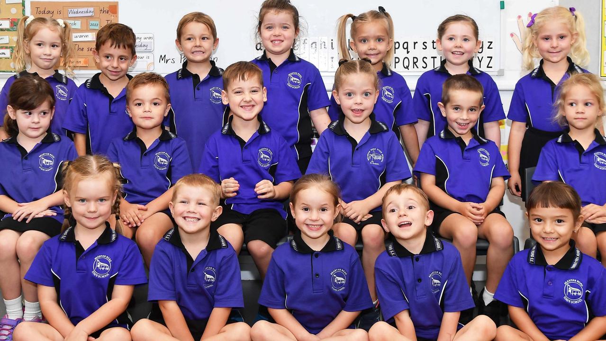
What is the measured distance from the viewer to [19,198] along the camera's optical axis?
9.45 ft

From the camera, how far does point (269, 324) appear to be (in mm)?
2340

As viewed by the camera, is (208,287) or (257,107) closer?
(208,287)

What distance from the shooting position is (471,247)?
105 inches

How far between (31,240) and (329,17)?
2259 mm

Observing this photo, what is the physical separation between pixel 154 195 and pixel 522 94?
6.74 feet

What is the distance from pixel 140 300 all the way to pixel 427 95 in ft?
6.41

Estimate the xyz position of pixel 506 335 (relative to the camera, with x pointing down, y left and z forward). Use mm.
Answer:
(641, -791, 2320)

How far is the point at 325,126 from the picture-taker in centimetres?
335

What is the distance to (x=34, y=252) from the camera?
2.65m

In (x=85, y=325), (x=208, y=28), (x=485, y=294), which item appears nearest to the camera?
(x=85, y=325)

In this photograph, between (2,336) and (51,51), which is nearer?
(2,336)

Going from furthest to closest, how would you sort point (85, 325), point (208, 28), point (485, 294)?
1. point (208, 28)
2. point (485, 294)
3. point (85, 325)

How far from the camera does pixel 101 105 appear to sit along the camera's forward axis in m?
3.27

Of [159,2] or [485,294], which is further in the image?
[159,2]

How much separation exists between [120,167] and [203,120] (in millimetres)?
592

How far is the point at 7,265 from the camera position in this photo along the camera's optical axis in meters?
2.67

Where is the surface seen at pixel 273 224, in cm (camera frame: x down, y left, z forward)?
(25, 14, 277)

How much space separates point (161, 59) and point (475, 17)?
6.74ft

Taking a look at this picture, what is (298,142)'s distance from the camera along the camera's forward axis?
3285mm

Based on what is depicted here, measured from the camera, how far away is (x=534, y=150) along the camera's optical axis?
3205mm

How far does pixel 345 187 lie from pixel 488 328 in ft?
3.22

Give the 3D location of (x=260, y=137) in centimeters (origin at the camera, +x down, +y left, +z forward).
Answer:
(-17, 21, 299)
